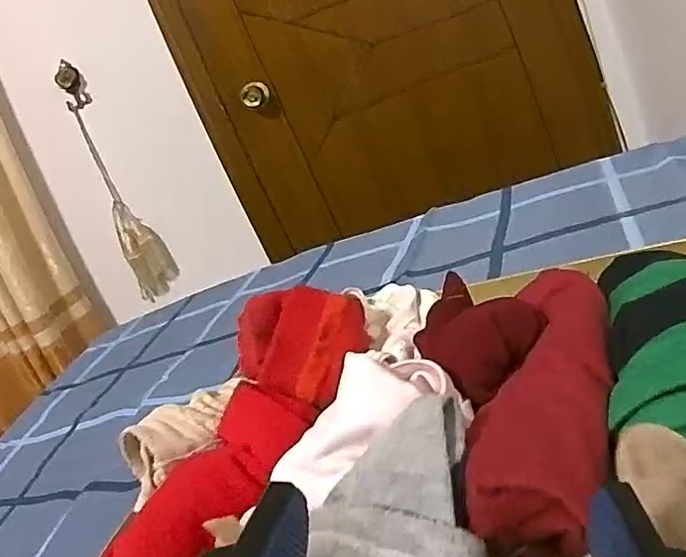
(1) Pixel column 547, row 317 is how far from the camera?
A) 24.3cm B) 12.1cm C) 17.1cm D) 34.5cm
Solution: A
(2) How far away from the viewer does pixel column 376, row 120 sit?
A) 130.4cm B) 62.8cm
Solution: A
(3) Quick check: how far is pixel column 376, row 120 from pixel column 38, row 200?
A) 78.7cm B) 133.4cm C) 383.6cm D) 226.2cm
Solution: A
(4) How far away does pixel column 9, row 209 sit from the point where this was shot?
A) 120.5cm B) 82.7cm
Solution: A
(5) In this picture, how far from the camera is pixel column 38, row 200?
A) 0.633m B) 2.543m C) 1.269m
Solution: C
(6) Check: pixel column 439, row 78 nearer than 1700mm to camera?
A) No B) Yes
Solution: B
